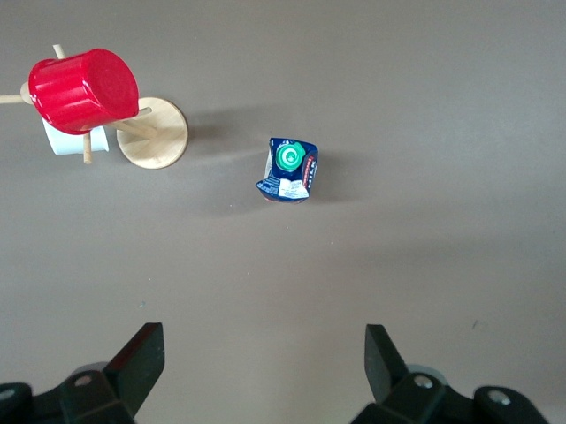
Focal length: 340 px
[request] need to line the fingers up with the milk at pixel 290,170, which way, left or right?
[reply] right
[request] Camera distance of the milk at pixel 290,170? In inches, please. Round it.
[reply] ~16 inches
